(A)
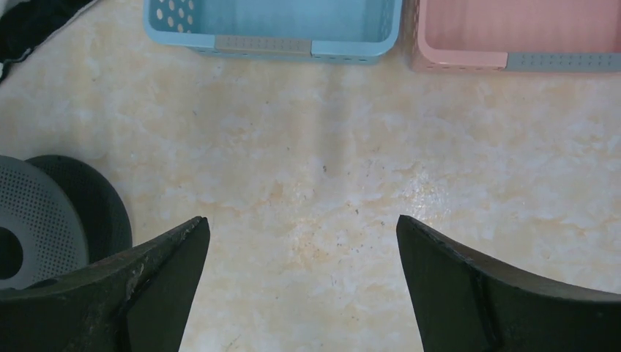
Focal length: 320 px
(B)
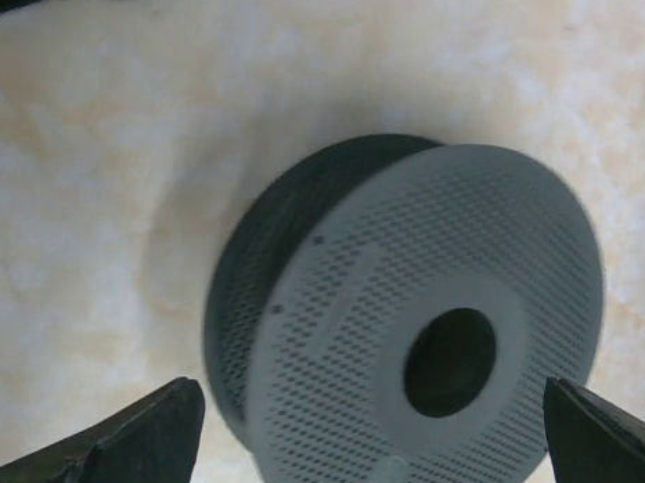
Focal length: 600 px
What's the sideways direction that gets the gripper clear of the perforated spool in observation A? right
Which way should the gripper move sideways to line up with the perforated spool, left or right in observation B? right
